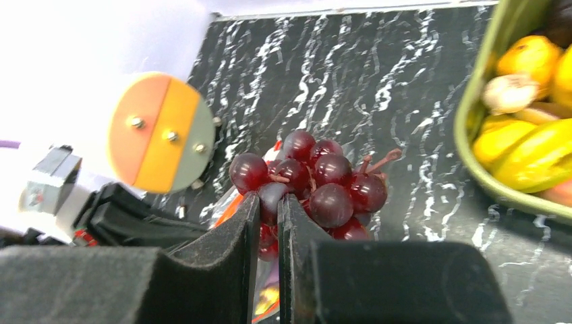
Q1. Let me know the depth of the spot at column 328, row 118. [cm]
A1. Around 56.3cm.

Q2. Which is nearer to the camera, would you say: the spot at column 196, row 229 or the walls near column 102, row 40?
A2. The spot at column 196, row 229.

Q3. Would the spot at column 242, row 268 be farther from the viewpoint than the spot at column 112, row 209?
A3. No.

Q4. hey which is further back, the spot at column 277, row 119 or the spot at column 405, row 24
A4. The spot at column 277, row 119.

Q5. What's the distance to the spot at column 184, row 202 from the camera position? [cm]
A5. Around 70.6cm.

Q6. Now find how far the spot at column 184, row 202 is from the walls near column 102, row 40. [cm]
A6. Around 42.1cm.

